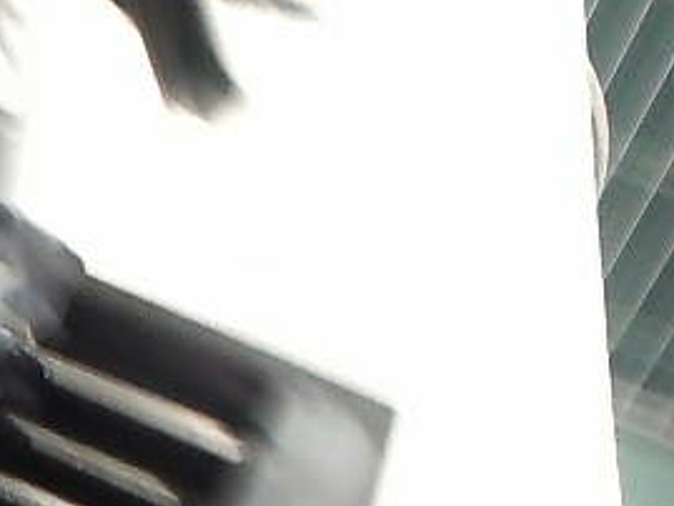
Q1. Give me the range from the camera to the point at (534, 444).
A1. Approximately 17.1in.

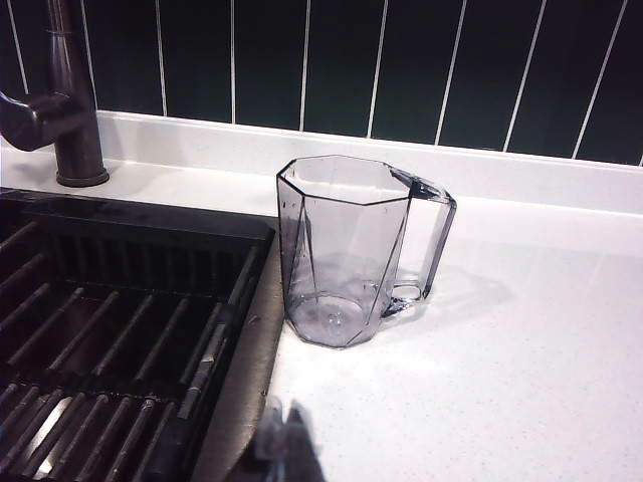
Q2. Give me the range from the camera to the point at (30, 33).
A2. Approximately 19.1in.

